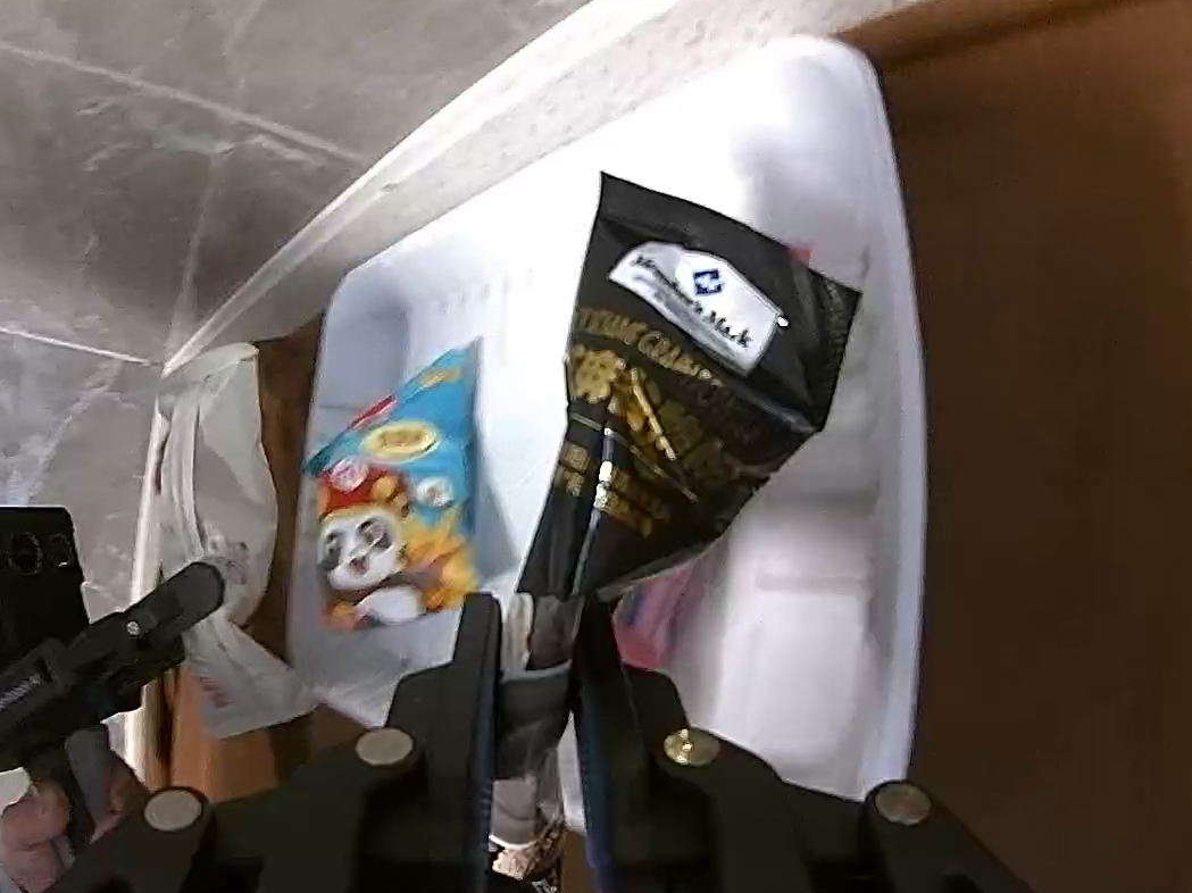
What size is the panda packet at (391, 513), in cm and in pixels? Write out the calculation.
True size ≈ 8.7 cm
Edges: (390, 395), (393, 625)
Size in pixels = √((393 − 390)² + (625 − 395)²) = 230 px
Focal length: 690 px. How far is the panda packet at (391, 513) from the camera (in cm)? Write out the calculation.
Depth = focal length × true size ÷ size in pixels = 690 × 8.7 ÷ 230 = 26.1 cm
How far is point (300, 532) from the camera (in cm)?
31.7
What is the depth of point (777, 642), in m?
0.15
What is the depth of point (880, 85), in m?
0.15
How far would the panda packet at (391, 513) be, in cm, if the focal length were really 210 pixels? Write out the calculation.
Depth = focal length × true size ÷ size in pixels = 210 × 8.7 ÷ 230 = 7.9 cm
